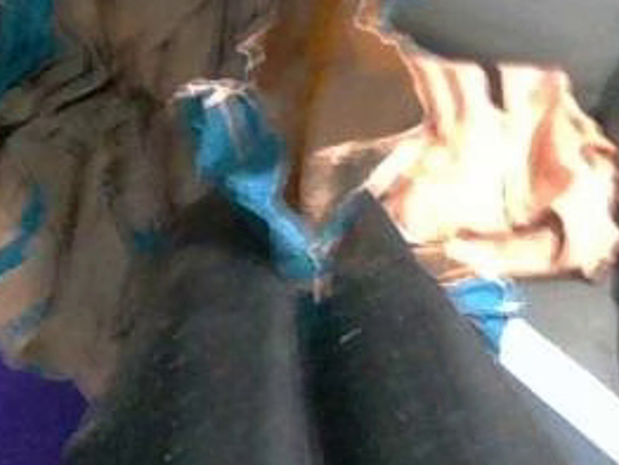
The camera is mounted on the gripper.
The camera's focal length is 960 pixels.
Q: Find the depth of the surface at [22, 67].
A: Around 13.3 cm.
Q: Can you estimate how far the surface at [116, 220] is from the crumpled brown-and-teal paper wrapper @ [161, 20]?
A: Around 2.8 cm.
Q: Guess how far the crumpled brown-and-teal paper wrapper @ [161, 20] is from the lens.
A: Around 11.1 cm.
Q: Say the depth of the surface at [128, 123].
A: Around 12.3 cm.
